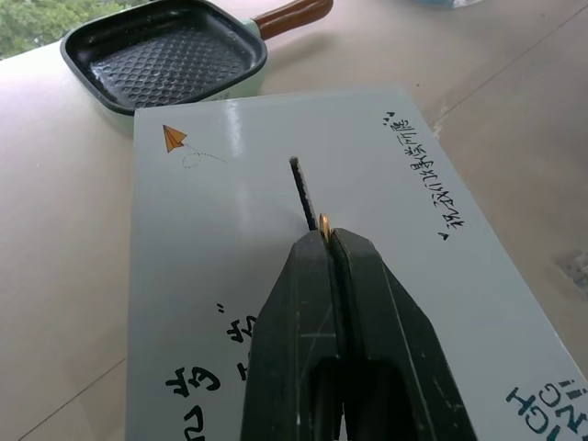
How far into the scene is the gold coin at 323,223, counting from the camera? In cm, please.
Looks like 11.7 cm.
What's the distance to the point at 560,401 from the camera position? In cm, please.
Depth: 9.7 cm.
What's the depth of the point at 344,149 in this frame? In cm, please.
14.3 cm from the camera.
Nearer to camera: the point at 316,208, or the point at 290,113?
The point at 316,208.
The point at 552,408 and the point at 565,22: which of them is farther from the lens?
I think the point at 565,22.
